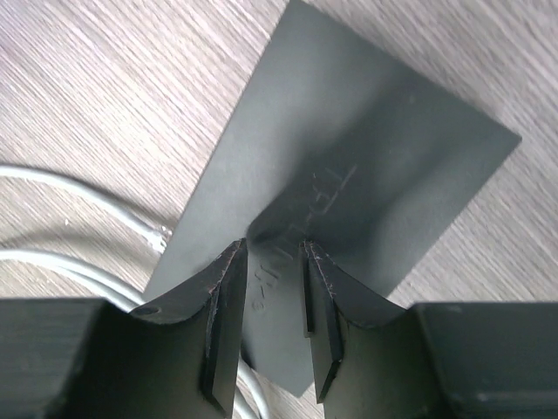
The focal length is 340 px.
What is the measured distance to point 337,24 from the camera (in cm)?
12.4

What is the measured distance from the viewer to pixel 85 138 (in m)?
0.187

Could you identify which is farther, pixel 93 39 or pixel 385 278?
pixel 93 39

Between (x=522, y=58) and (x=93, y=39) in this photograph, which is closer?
(x=522, y=58)

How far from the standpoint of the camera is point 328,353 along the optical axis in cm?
7.5

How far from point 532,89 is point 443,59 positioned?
3.8 cm

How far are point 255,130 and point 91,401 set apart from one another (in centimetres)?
11.9

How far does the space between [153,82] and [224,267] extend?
11.2cm

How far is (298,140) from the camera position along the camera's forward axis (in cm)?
13.8

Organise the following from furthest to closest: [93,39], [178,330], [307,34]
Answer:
[93,39], [307,34], [178,330]

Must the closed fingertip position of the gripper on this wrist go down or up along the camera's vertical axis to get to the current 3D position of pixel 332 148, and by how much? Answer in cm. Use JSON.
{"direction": "up", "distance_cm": 4.2}

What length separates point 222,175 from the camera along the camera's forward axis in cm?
15.0

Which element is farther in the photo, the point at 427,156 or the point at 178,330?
the point at 427,156

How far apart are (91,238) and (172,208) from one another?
2.38 inches

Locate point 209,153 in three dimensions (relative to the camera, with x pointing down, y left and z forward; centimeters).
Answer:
(-2.9, 3.6, 17.5)

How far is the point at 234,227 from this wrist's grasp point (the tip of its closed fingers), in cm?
2.2

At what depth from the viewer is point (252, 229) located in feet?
0.508

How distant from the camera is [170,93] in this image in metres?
0.170

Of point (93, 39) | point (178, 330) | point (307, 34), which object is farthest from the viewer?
point (93, 39)

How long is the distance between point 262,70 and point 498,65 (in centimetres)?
9.7

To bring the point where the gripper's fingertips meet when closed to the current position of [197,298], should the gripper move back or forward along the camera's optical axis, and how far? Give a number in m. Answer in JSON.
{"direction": "back", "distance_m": 0.065}

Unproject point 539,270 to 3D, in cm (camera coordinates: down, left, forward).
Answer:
(2.9, -12.2, 15.9)

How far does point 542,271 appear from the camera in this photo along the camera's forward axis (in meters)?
0.159

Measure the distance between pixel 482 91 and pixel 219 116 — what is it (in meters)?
0.118

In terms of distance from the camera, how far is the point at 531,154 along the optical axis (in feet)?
0.478

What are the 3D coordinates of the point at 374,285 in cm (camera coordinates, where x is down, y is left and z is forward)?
(3.3, -4.1, 15.0)

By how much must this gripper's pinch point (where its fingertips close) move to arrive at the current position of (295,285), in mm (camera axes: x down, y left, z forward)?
(18, -10, 10)
